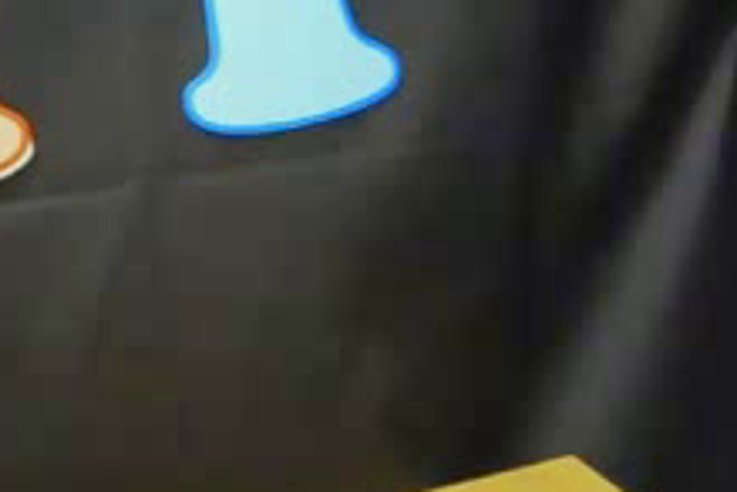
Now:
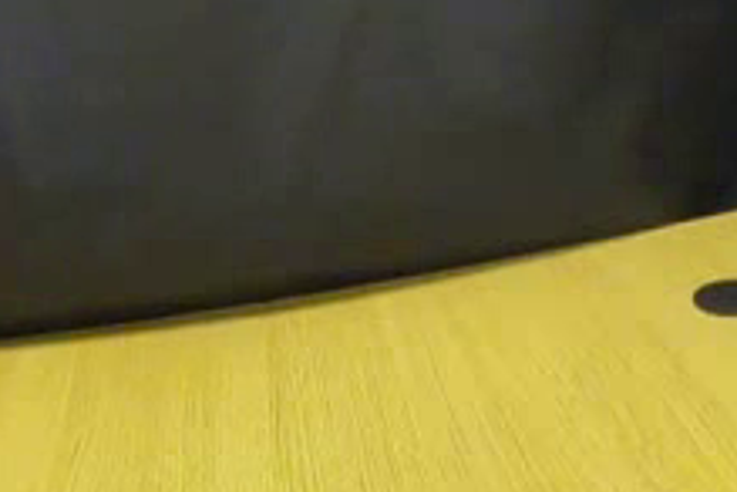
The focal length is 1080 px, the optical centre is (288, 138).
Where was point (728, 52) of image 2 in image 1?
[476, 328]
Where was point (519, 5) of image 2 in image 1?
[261, 291]
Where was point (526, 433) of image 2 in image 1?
out of view
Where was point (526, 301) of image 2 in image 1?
out of view
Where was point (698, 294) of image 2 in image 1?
out of view
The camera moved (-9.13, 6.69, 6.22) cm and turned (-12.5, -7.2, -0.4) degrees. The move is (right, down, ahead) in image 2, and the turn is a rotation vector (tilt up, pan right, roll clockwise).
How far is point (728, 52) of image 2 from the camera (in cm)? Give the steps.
Match in image 1: (476, 328)
Lens distortion: too large to triangulate
Depth by eye ~ 88.1 cm
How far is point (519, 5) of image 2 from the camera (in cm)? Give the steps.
Match in image 1: (261, 291)
Lens distortion: too large to triangulate
Depth by eye ~ 82.6 cm
